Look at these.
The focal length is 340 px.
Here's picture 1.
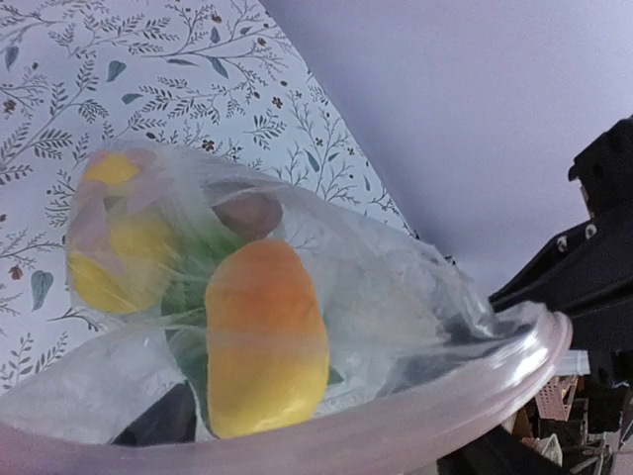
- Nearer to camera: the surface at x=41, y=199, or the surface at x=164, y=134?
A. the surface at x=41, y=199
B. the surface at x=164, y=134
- A
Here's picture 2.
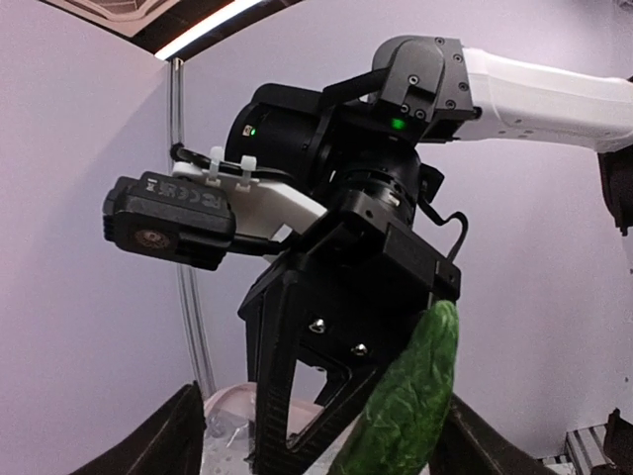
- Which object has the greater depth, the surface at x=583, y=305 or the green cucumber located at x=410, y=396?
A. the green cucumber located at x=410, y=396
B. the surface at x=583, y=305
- B
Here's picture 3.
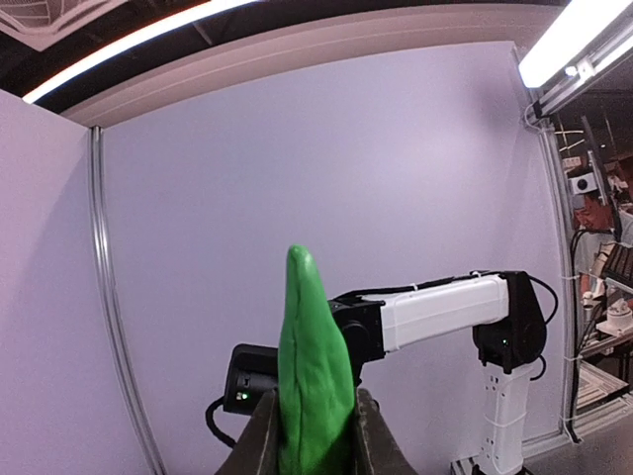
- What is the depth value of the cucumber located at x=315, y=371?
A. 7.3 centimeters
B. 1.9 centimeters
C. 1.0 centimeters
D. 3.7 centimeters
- A
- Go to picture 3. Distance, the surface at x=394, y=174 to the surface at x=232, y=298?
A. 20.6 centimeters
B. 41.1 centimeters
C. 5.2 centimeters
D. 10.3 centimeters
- B
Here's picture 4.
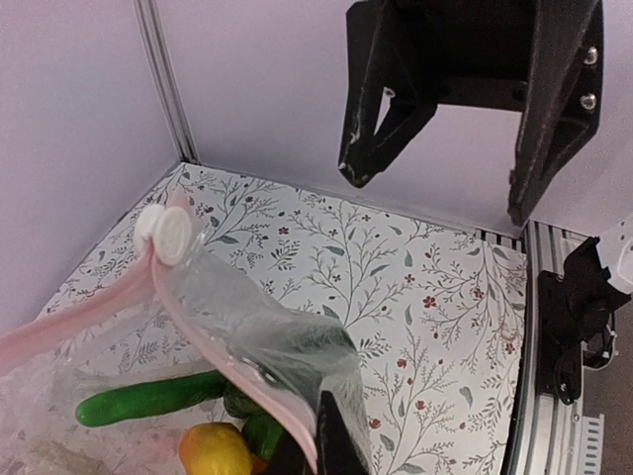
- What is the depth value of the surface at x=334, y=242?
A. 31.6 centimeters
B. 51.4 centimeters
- B
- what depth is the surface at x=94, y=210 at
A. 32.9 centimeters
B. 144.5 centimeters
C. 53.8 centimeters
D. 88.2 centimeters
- C
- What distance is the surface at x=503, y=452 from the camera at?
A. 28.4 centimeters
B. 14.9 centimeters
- A
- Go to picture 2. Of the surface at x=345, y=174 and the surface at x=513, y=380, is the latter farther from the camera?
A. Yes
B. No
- A
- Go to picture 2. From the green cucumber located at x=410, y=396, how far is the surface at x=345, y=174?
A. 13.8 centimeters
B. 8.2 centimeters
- A
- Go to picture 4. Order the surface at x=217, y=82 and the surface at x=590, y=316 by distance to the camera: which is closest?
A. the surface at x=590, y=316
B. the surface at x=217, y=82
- A
